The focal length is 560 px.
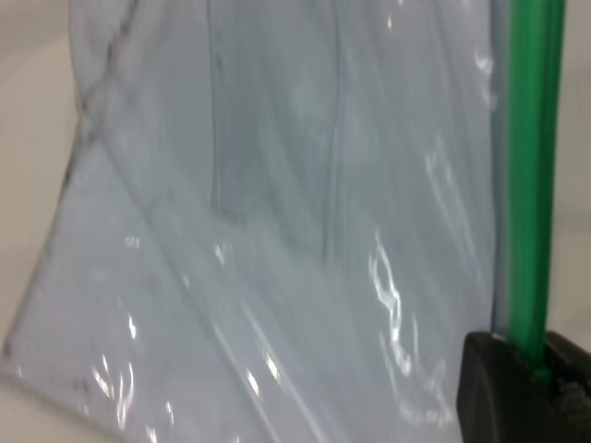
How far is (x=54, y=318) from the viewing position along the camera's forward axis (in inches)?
10.21

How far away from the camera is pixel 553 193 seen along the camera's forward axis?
0.687ft

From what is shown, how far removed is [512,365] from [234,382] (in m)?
0.135

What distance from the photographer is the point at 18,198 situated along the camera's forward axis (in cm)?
29.6

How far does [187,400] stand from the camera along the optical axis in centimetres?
22.5

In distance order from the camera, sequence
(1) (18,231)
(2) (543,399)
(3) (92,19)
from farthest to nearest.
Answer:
(3) (92,19)
(1) (18,231)
(2) (543,399)

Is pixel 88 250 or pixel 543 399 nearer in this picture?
pixel 543 399

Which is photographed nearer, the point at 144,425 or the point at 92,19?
the point at 144,425

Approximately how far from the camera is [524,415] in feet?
0.307

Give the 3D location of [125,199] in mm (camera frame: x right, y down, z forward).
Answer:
(-81, -13, 276)

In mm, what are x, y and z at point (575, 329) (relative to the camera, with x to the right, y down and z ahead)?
(96, 35, 190)

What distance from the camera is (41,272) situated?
0.272 metres

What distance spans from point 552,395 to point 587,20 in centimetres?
19.9

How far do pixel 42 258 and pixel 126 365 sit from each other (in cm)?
7.6

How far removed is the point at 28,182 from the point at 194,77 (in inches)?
4.09

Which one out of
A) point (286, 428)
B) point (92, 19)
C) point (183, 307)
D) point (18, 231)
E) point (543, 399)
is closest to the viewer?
point (543, 399)

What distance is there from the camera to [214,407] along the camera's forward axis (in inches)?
8.67

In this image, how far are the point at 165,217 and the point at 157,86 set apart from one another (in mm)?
77

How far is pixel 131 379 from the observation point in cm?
23.6

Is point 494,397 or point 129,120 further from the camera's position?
point 129,120

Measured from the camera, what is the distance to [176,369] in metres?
0.232

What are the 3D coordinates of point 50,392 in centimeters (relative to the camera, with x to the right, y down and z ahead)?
(-10.3, 7.2, 24.4)

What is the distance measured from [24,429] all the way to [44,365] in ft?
0.090
